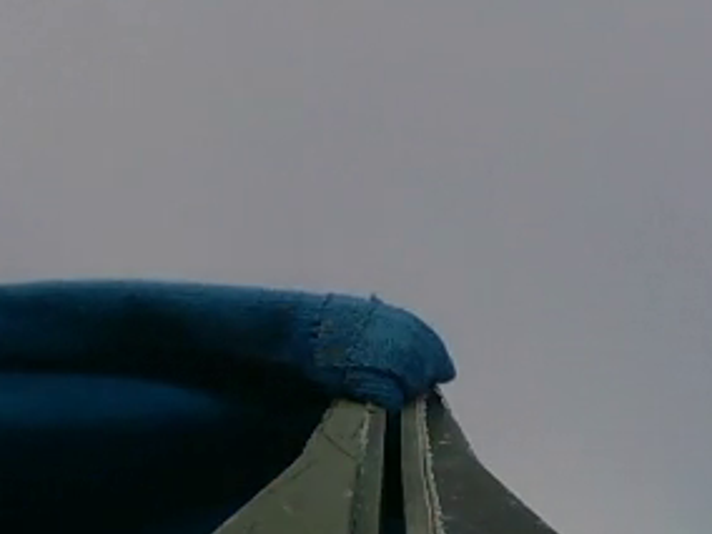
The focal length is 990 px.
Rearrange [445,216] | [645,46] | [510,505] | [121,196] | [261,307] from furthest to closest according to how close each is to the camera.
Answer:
[121,196] > [445,216] > [645,46] > [261,307] > [510,505]

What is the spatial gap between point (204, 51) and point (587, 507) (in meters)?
0.521

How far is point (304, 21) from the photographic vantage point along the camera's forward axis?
2.726 feet

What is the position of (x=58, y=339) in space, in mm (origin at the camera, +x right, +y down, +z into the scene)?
(-48, 12, 161)

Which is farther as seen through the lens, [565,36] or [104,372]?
[565,36]

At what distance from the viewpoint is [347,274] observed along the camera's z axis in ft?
2.860

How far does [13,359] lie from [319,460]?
0.077m

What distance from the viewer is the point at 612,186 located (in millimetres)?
785

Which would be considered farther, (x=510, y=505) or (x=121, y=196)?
(x=121, y=196)

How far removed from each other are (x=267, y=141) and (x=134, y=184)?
13.9cm

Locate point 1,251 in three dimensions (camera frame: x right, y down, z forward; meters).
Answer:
(-0.345, -0.014, 0.977)

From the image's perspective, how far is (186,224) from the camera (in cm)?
90.8

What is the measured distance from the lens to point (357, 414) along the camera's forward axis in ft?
0.416

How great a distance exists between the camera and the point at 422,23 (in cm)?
80.1

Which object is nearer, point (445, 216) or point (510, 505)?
point (510, 505)

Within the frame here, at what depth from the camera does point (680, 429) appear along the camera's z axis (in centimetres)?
81.6

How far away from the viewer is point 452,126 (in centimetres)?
81.4

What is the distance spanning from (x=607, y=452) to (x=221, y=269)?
38.0 cm

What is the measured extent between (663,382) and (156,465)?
70.9 centimetres

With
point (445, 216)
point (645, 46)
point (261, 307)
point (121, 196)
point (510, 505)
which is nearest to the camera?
point (510, 505)

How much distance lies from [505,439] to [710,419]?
0.576 feet

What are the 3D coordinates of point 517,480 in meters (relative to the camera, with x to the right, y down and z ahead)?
(0.144, 0.190, 0.869)

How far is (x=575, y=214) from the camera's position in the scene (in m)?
0.800
